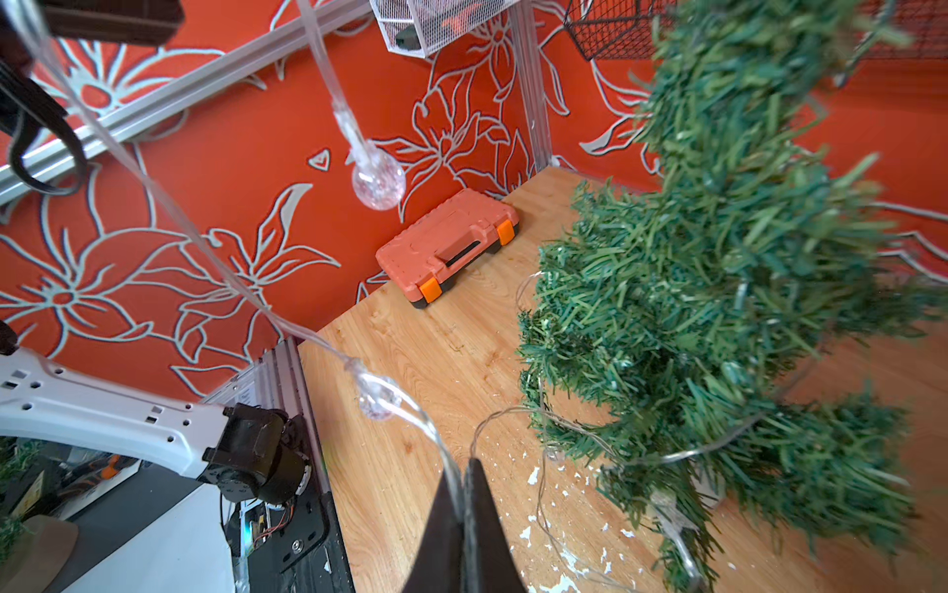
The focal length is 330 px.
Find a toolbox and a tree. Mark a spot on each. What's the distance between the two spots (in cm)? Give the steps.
Toolbox: at (446, 246), depth ≈ 65.3 cm
Tree: at (717, 309), depth ≈ 14.5 cm
Offset across the image ≈ 16.8 cm
Depth offset = 65.3 - 14.5 = 50.8 cm
Total distance = √(offset across the image² + depth offset²) = √(16.8² + 50.8²) = 53.5 cm
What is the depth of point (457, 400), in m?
0.49
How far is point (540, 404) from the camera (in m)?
0.25
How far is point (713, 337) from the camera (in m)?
0.14
